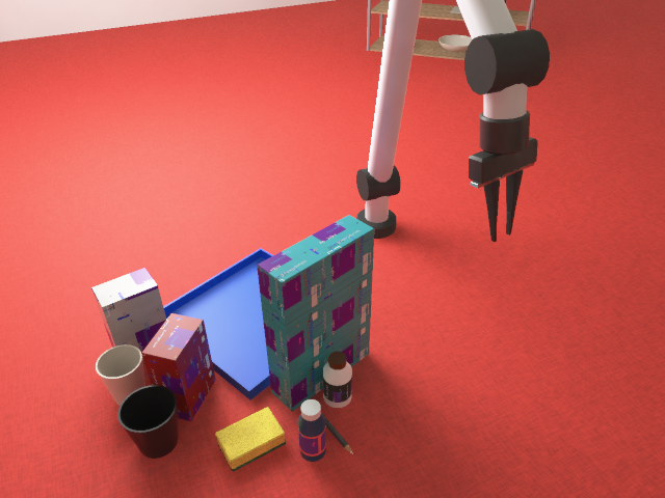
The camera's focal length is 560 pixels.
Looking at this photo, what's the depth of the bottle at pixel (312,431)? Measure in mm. 848 millimeters
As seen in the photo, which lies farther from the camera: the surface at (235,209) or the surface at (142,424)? the surface at (235,209)
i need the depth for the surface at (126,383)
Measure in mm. 936 millimeters
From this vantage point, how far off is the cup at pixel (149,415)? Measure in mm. 930 millimeters
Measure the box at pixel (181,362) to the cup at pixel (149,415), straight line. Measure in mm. 126 millimeters
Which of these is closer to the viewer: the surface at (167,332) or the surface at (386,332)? the surface at (167,332)
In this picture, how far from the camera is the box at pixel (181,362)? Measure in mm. 884 millimeters
